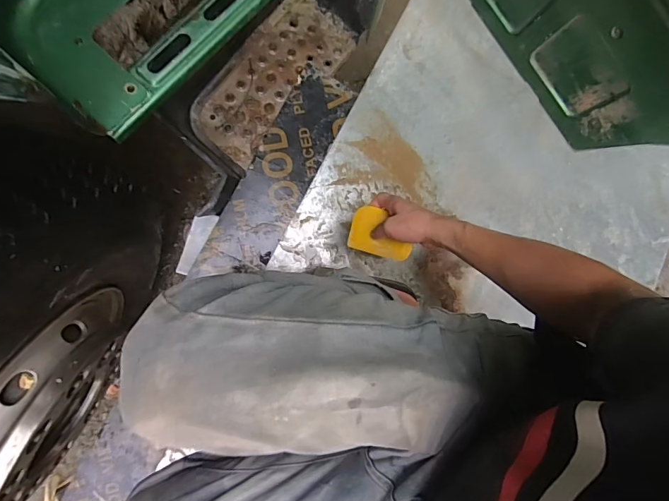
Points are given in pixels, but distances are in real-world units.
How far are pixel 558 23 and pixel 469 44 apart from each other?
1.031 feet

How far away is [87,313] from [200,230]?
360 mm

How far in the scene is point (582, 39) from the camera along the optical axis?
1.746ft

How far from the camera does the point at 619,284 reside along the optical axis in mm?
341

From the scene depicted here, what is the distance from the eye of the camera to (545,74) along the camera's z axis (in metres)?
0.62

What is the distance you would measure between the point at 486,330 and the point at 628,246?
0.70 metres

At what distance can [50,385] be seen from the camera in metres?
0.75

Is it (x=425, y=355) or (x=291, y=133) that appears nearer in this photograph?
(x=425, y=355)

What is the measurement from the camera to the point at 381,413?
335 millimetres

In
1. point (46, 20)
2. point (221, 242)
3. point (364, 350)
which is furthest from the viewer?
point (221, 242)

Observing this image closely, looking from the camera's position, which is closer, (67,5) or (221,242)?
(67,5)

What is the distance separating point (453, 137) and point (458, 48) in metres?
0.20

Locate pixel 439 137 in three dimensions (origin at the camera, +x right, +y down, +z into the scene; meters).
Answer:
(0.218, -0.233, 0.801)

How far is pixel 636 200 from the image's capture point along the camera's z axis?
89.6 centimetres

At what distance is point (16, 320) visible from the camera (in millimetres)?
608

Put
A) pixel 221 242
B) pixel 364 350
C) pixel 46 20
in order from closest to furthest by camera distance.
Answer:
pixel 364 350
pixel 46 20
pixel 221 242

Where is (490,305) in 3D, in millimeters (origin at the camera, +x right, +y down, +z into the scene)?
(316, 112, 780)

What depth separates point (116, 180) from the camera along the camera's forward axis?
802mm

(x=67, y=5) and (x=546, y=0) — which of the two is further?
(x=546, y=0)

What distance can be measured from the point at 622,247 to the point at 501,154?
1.224 feet

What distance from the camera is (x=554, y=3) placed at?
533mm

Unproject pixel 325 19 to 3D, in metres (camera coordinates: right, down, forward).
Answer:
(-0.019, -0.524, 0.895)

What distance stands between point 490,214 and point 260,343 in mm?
665
